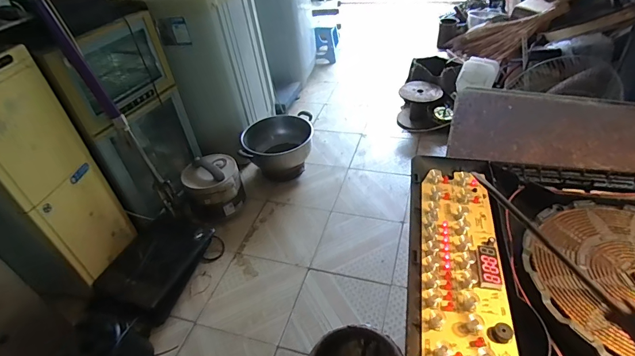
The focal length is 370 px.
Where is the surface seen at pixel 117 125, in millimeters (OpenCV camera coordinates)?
(-671, -177, 1239)

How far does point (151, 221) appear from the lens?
146.8cm

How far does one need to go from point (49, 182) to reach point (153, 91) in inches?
19.86

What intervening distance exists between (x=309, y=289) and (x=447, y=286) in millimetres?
1041

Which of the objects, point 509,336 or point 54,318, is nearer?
point 509,336

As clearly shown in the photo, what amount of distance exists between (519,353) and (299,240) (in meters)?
1.237

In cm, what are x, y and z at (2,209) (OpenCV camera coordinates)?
(-90.4, 9.0, 105.9)

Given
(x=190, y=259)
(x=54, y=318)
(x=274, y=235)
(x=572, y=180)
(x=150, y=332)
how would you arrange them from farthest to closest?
(x=274, y=235) > (x=190, y=259) > (x=150, y=332) > (x=54, y=318) > (x=572, y=180)

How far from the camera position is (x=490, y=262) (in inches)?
12.93

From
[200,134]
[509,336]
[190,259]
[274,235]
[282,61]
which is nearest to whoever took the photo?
[509,336]

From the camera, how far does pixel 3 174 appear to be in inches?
37.57

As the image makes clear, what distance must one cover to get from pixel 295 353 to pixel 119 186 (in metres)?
0.870

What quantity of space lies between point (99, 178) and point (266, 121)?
78.4 cm

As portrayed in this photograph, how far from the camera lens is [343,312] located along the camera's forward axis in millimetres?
1223

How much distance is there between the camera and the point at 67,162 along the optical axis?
46.27 inches

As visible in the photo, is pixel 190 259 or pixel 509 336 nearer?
pixel 509 336

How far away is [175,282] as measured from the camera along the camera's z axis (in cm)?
129.5

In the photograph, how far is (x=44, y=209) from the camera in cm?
107.5

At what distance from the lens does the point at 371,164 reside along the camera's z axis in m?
1.886

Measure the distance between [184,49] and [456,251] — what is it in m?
1.464

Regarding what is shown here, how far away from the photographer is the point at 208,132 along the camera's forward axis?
5.630ft

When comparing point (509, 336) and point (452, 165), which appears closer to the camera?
point (509, 336)

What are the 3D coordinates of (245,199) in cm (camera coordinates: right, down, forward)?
(-31.8, 9.6, 163.7)
